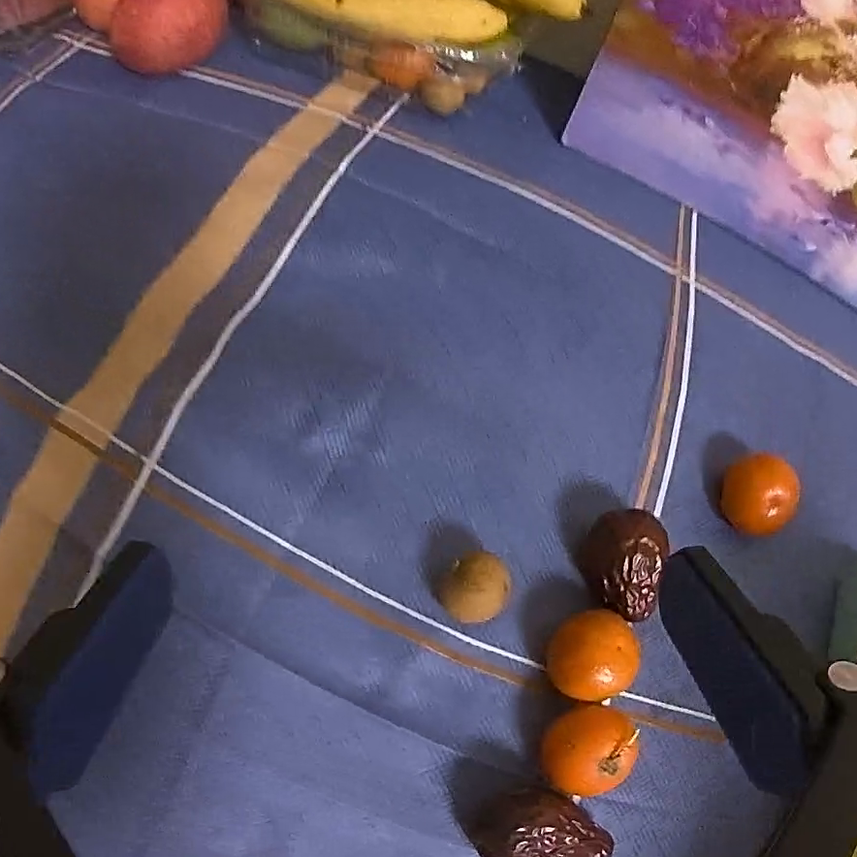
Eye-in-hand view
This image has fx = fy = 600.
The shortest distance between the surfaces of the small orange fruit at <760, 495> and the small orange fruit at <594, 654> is 8 cm.
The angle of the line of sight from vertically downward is 26 degrees.
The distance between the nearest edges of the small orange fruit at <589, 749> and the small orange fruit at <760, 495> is 10 cm.
